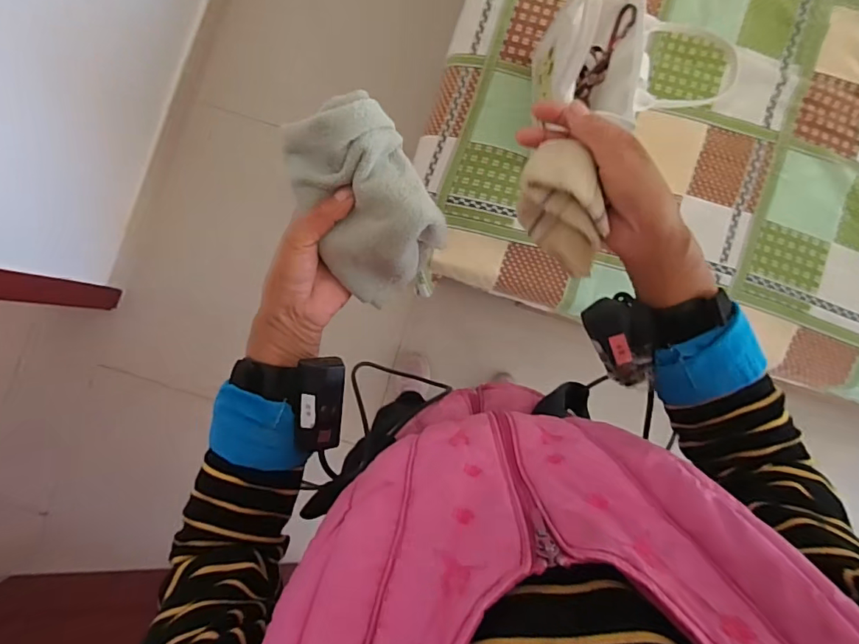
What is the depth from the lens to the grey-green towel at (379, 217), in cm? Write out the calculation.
Opposite edges: (325, 102), (427, 296)
Actual size across the view: about 16.4 cm
Size in the image = sqrt((427 - 325)^2 + (296 - 102)^2) = 219 px
Focal length: about 510 px
Depth = focal length * actual size / size in the image = 510 * 16.4 / 219 = 38.2 cm
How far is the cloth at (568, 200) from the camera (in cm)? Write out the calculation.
Opposite edges: (550, 139), (576, 277)
Actual size across the view: about 10.6 cm
Size in the image = sqrt((576 - 550)^2 + (277 - 139)^2) = 140 px
Depth = focal length * actual size / size in the image = 510 * 10.6 / 140 = 38.6 cm
